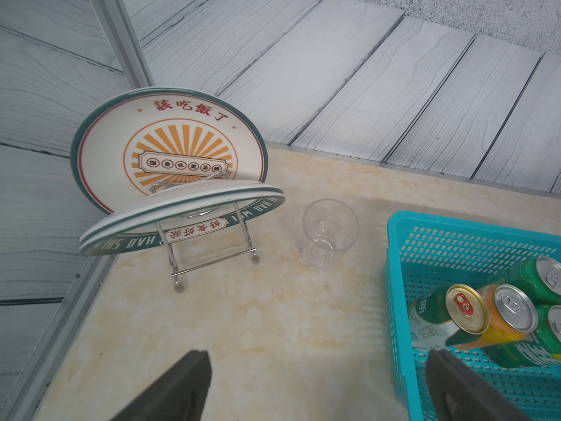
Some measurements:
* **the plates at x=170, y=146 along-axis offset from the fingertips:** 21.1 centimetres
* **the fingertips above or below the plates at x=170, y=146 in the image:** Below
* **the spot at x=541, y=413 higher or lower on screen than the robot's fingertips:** Lower
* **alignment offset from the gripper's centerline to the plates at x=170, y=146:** Left 15.8 centimetres; up 3.8 centimetres
